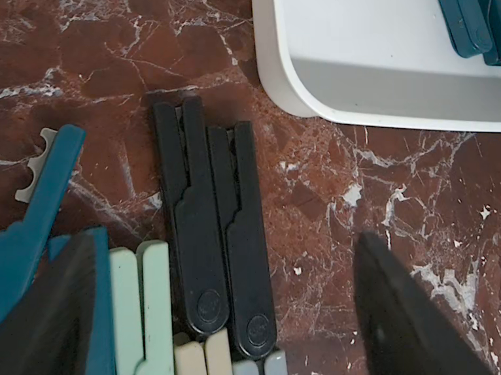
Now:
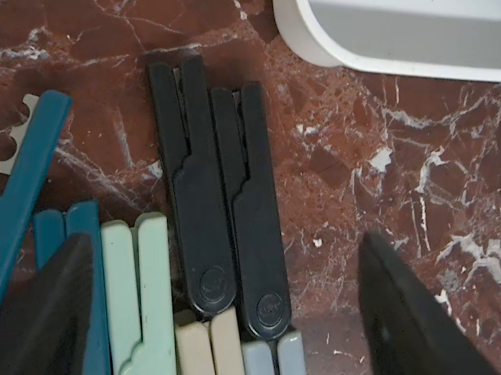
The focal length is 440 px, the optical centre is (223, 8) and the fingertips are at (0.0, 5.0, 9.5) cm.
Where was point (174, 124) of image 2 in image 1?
[176, 158]
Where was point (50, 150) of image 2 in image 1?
[66, 180]
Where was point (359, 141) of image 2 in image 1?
[333, 178]
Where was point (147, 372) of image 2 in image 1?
out of view
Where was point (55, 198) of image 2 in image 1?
[65, 225]
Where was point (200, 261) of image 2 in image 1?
[197, 285]
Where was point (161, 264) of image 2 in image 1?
[163, 288]
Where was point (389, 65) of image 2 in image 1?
[358, 117]
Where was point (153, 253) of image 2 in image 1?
[155, 278]
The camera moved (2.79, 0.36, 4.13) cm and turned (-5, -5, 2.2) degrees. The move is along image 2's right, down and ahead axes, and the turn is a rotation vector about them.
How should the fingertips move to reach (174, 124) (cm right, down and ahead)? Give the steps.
Match in image 1: (176, 158)
Lens distortion: small
With the camera's turn undone = (176, 158) rotated by (5, 5, -2.2) degrees = (220, 117)
Shift in x = 220 - 174 = 46 px
Pixels from centre = 220 - 223 = -3 px
Depth = (focal length * move right - pixels from centre * move ahead) / shift = (440 * 2.79 - (-3) * 4.13) / 46 = (1227.6 - (-12.39)) / 46 = 1239.99 / 46 = 27.0 cm
Right of the camera ~ -3.0 cm
Down from the camera ~ 6.7 cm
From the fingertips = (right, down, depth) - fingertips = (-3.0, 6.7, 27.0) - (0.0, 5.0, 9.5) = (-3.0, 1.7, 17.5) cm
Is that point where the fingertips would close? no
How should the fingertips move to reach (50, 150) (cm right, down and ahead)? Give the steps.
Match in image 1: (66, 180)
Lens distortion: small
With the camera's turn undone = (66, 180) rotated by (5, 5, -2.2) degrees = (118, 138)
Shift in x = 118 - 50 = 68 px
Pixels from centre = 118 - 223 = -105 px
Depth = (focal length * move right - pixels from centre * move ahead) / shift = (440 * 2.79 - (-105) * 4.13) / 68 = (1227.6 - (-433.65)) / 68 = 1661.25 / 68 = 24.4 cm
Right of the camera ~ -9.6 cm
Down from the camera ~ 7.4 cm
From the fingertips = (right, down, depth) - fingertips = (-9.6, 7.4, 24.4) - (0.0, 5.0, 9.5) = (-9.6, 2.4, 14.9) cm
Is that point where the fingertips would close? no
